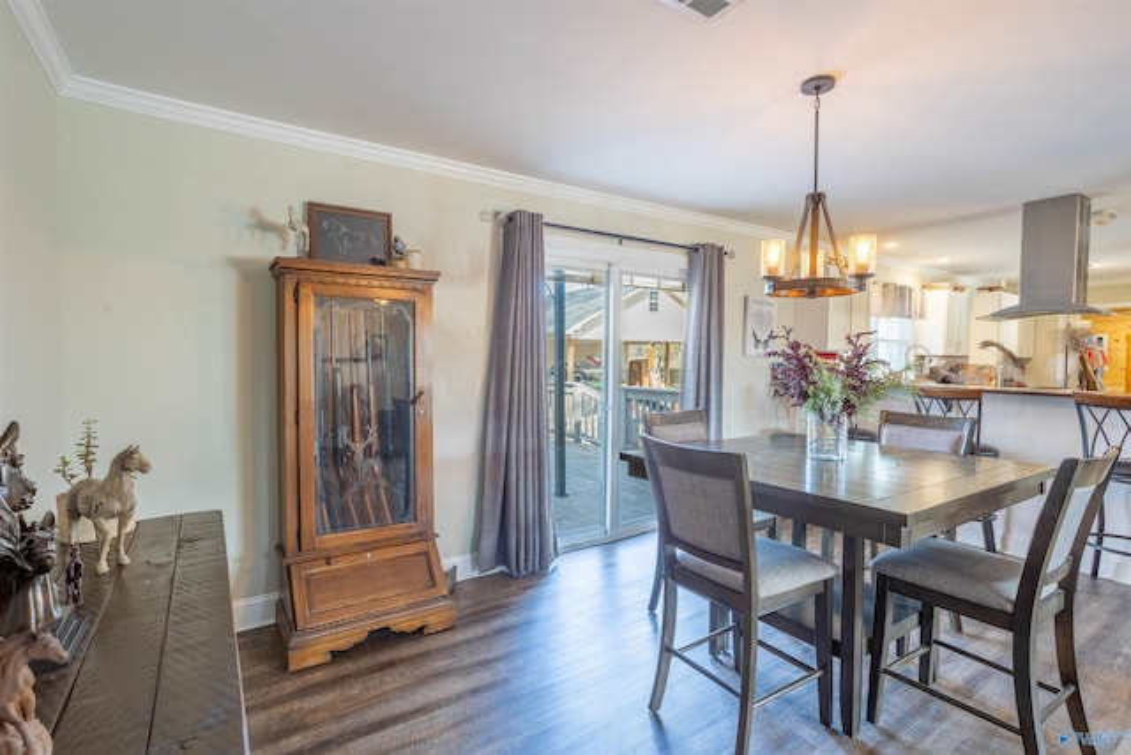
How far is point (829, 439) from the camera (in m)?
2.611
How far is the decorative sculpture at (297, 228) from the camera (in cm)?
266.0
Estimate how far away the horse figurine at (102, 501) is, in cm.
152.6
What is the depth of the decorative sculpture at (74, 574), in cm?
128.9
